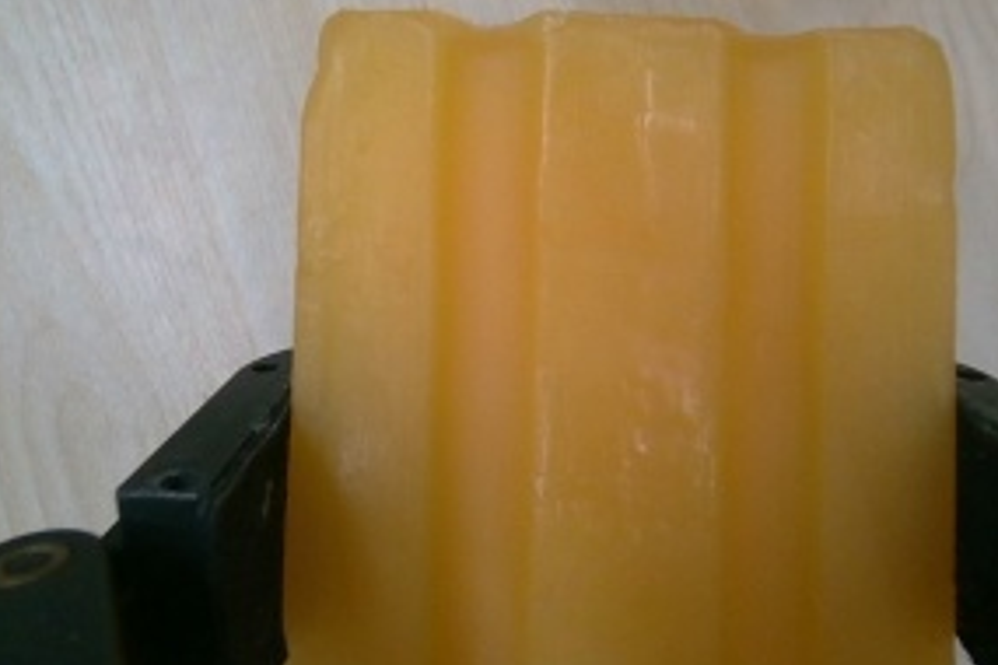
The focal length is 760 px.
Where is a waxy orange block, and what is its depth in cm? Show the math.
Position in the image: (625, 383)
Edges: (292, 381), (954, 381)
Apparent size = 954 − 292 = 662 px
Physical size ≈ 6.7 cm
Distance = focal length × physical size / apparent size = 760 × 6.7 / 662 = 7.7 cm
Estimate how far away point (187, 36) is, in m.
0.15
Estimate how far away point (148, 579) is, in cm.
6.4
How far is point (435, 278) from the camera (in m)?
0.08
